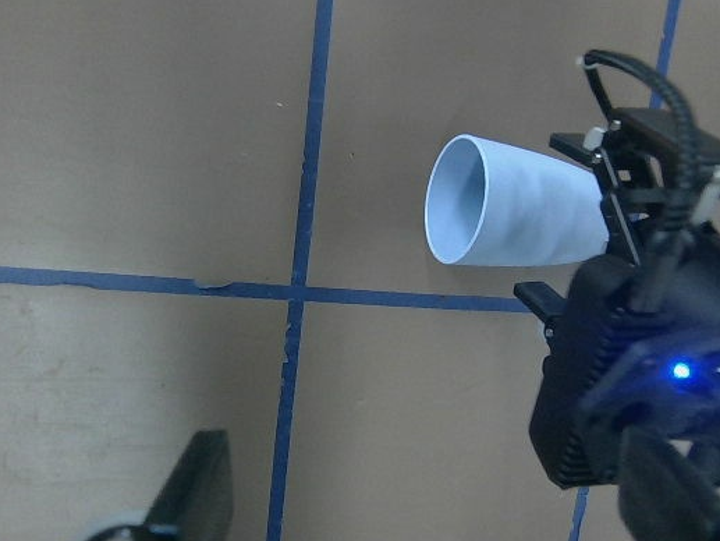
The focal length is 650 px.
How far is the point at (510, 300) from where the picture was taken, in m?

0.456 metres

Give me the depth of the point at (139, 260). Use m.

0.394 metres

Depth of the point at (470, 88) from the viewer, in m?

0.424 metres

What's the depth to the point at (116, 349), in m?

0.400 metres

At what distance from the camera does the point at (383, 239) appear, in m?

0.427 metres

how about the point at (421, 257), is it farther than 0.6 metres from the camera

Nope

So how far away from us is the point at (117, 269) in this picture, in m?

0.393 metres

